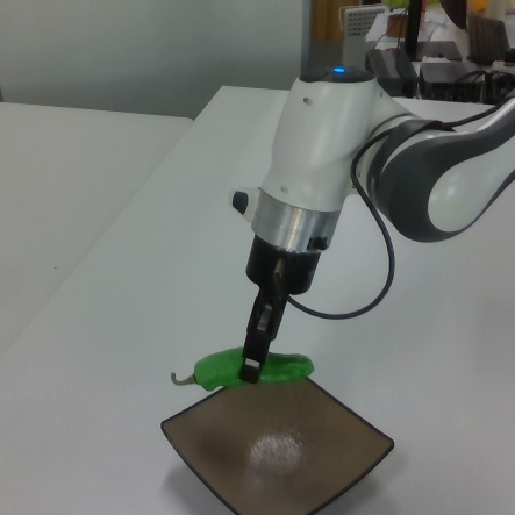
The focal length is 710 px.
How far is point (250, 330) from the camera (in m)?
0.75
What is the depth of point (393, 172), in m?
0.66
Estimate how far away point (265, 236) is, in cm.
73.3
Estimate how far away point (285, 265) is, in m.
0.74
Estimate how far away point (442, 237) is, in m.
0.67
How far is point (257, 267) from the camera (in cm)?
75.7
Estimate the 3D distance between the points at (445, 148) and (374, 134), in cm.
9.0
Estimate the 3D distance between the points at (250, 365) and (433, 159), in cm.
30.9
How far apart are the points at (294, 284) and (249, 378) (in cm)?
13.3
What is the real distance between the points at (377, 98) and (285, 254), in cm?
18.7
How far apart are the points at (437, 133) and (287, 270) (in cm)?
19.7
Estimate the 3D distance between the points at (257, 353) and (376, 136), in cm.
26.2
